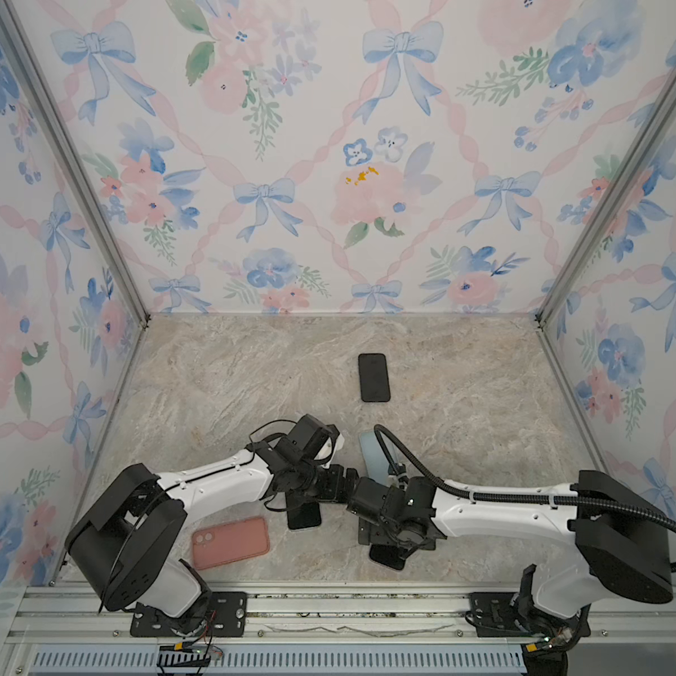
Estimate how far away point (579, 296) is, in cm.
111.6
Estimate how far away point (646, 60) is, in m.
0.772
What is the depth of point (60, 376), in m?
0.890
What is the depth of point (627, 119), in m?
0.853
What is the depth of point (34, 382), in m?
0.786
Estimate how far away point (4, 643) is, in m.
0.733
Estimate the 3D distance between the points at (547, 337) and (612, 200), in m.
0.417
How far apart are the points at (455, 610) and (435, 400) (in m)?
0.457
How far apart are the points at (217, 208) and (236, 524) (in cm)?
72.1
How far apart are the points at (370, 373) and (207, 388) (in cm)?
42.4
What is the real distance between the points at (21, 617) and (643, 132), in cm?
152.5
